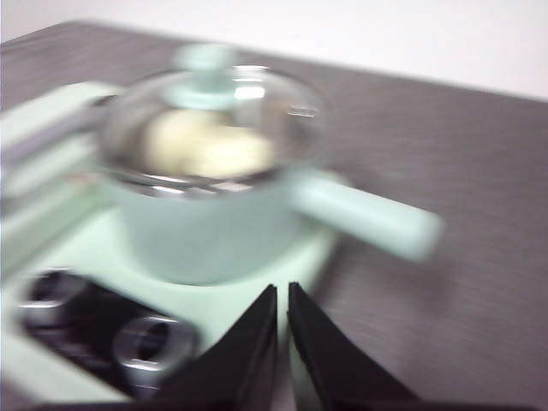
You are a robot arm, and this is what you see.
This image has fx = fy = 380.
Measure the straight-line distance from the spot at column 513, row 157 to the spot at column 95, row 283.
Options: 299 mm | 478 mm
478 mm
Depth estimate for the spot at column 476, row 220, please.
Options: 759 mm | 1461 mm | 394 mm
394 mm
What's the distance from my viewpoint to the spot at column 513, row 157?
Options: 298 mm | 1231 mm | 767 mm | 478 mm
478 mm
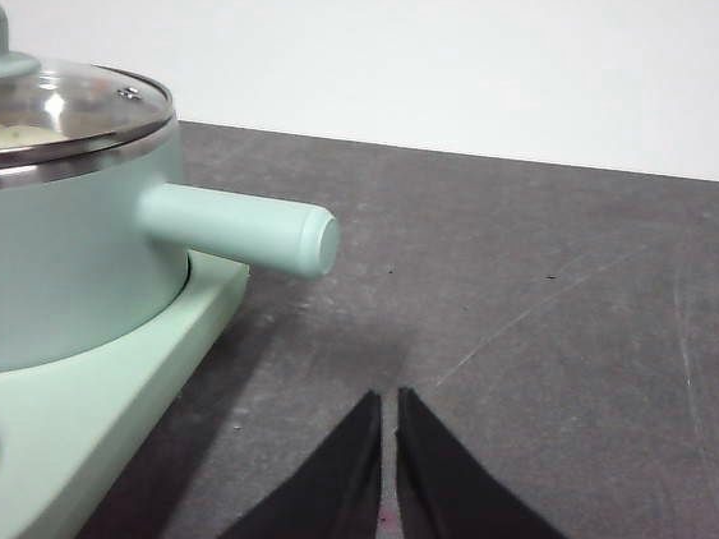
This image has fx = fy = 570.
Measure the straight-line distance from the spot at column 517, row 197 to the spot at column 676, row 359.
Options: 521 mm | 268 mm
268 mm
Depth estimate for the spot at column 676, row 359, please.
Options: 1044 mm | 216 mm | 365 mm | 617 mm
365 mm
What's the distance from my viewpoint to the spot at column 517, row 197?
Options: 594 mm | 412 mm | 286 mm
594 mm
